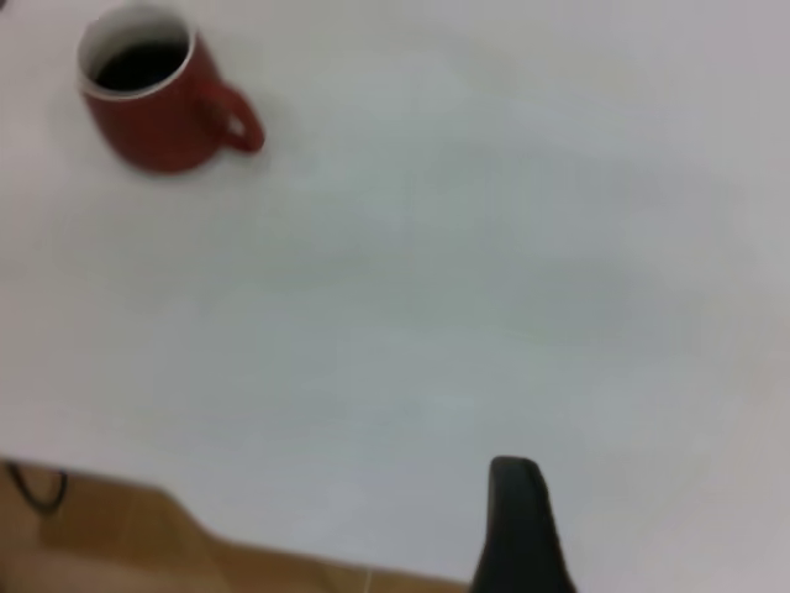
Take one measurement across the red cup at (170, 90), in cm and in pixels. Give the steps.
Physical span ≈ 9.0 cm
Edges: (106, 137), (212, 60)
Span in the image = √((212 - 106)² + (137 - 60)²) = 131 px
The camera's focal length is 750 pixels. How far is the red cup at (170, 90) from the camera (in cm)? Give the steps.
Depth = focal length × physical span / span in the image = 750 × 9.0 / 131 = 51.5 cm
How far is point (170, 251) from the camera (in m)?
0.535
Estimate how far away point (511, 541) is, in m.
0.098
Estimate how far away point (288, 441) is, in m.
0.482
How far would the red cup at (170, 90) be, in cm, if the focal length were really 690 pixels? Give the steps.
Depth = focal length × physical span / span in the image = 690 × 9.0 / 131 = 47.4 cm
